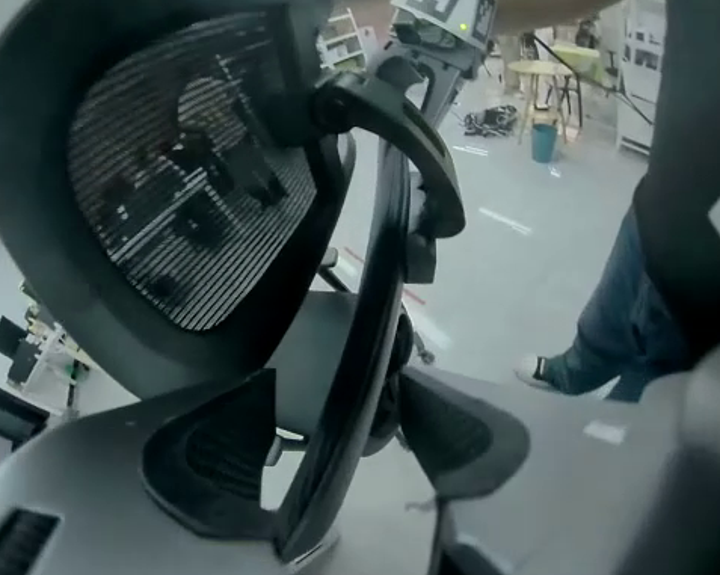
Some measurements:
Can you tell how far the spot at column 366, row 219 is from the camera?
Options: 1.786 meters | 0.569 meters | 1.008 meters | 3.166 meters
1.786 meters
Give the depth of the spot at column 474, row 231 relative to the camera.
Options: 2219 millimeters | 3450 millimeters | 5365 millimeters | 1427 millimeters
1427 millimeters
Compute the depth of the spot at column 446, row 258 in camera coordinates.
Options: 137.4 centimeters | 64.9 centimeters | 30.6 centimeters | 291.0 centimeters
137.4 centimeters
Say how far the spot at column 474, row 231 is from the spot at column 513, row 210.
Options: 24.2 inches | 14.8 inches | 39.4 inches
14.8 inches
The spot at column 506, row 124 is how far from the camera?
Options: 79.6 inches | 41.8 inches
79.6 inches
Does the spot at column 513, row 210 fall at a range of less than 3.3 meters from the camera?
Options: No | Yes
Yes
